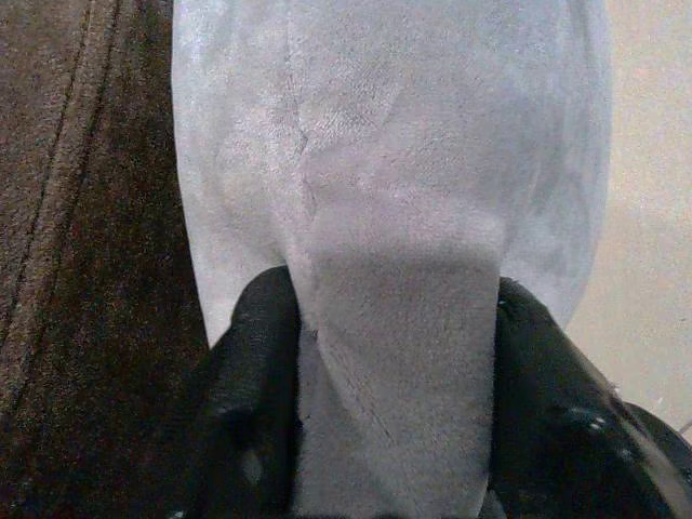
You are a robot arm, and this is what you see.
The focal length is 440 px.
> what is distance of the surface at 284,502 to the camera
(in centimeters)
6.5
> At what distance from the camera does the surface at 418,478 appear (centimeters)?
7.0
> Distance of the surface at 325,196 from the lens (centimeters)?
7.7
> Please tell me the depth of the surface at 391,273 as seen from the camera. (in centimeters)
7.2
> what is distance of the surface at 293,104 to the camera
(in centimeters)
8.0
